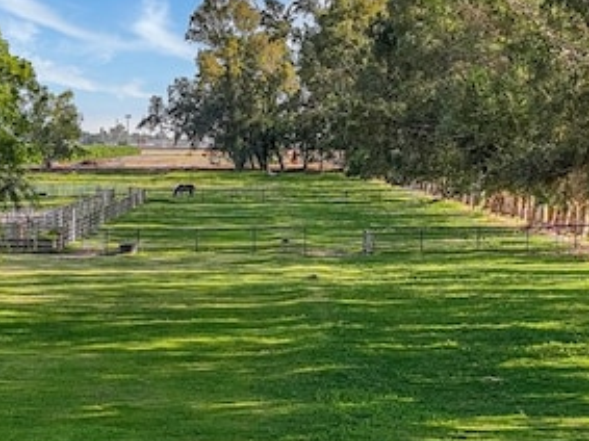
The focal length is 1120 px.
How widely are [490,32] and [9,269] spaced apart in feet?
79.9

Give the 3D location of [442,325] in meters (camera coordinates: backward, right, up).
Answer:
(-24.52, 3.22, -2.30)

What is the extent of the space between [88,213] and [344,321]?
30808 millimetres

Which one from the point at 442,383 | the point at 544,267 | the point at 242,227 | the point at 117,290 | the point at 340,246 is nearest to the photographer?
the point at 442,383

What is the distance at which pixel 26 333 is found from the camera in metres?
23.0

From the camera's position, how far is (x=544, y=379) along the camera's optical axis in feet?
60.0

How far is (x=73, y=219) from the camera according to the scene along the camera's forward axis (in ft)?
155

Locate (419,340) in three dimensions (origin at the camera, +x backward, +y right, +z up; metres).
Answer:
(-22.49, 2.50, -2.41)

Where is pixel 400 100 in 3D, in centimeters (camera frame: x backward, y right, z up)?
(-5905, 552, 623)

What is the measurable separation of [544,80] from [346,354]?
17449mm

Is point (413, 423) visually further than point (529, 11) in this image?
No

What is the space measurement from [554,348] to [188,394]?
782 cm

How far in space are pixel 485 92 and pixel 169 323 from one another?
66.3 ft

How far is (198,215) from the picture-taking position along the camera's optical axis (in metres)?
66.2

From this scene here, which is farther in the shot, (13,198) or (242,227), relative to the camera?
(242,227)

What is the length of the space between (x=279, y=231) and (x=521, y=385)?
36533mm

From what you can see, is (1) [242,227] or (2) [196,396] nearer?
(2) [196,396]

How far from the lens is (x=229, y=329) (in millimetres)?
23809

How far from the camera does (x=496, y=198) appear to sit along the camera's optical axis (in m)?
76.0

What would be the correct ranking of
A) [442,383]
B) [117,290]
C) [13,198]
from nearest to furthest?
[442,383]
[13,198]
[117,290]

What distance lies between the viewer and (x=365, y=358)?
66.2 feet

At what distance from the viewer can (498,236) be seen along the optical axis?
52961 millimetres

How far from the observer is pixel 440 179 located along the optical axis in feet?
207
